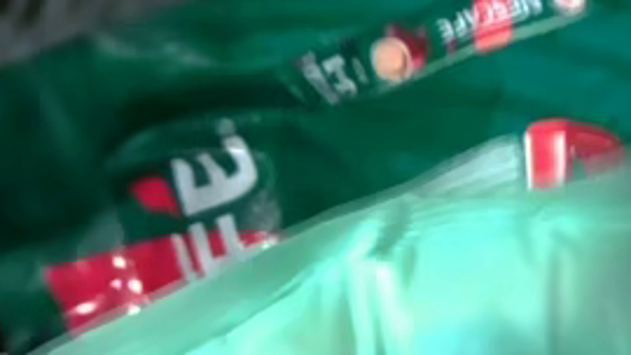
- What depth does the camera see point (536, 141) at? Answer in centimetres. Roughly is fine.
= 18
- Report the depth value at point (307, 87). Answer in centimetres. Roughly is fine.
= 19
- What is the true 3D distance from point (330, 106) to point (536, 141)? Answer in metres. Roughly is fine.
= 0.05
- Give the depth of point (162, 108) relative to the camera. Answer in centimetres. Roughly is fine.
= 20
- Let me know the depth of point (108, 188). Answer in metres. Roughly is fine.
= 0.20
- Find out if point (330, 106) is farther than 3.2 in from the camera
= Yes
